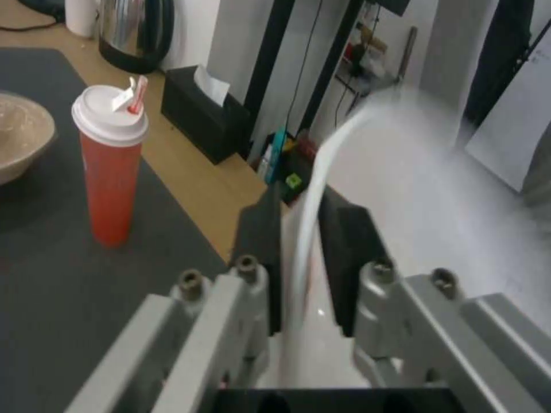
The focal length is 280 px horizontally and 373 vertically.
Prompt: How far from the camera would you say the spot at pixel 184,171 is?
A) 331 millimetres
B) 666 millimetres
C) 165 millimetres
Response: B

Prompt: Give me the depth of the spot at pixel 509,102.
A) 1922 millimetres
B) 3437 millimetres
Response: A

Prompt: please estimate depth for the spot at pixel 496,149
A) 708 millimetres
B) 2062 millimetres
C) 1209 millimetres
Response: B

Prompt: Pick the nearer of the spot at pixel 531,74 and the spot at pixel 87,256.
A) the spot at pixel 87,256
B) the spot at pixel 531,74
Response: A

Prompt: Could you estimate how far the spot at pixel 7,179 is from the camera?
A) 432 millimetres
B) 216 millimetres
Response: A

